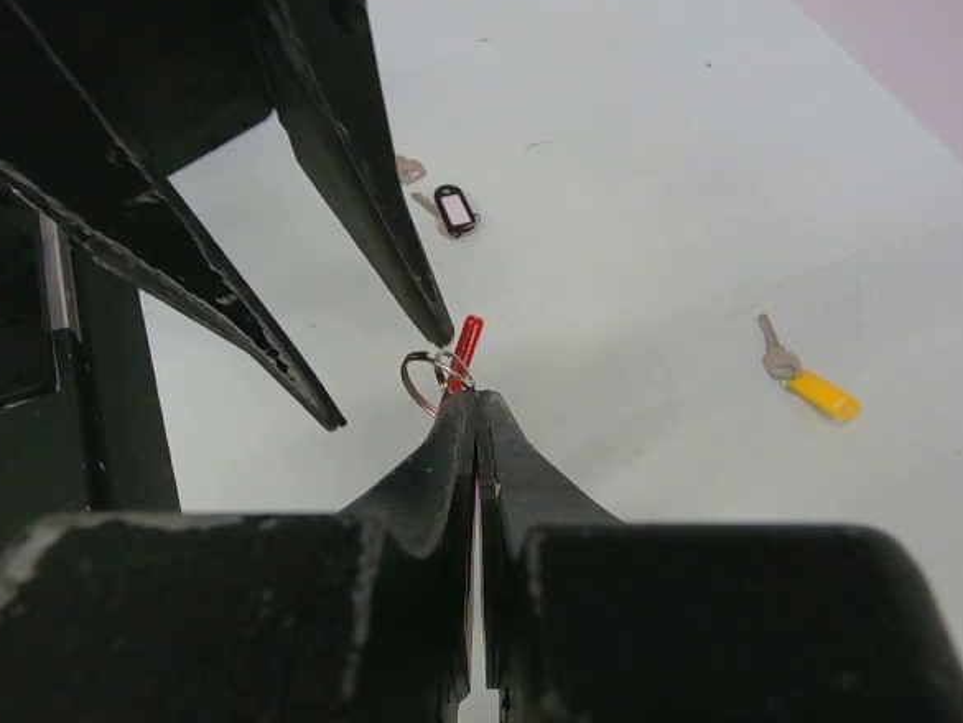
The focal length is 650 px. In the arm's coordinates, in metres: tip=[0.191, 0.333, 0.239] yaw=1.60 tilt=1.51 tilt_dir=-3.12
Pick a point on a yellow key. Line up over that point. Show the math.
Yellow key: pixel (815, 389)
Where the gripper would land: (426, 615)
Error right in the image: about 0.250 m
Error up in the image: about 0.140 m
Image right, in the arm's axes = (cos(yaw), sin(yaw)) = (cos(1.60), sin(1.60)) = (-0.029, 1.000)
Image up, in the arm's axes = (-sin(yaw), cos(yaw)) = (-1.000, -0.029)
Move = error right * image right + error up * image up = 0.250 * (-0.029, 1.000) + 0.140 * (-1.000, -0.029) = (-0.147, 0.246) m
New position = tip + move = (0.191, 0.333) + (-0.147, 0.246) = (0.044, 0.579) m
Length of the move = sqrt((-0.147)^2 + 0.246^2) = 0.287 m
Lined up before moving (within 0.02 m)? 0.287 >= 0.02, so no
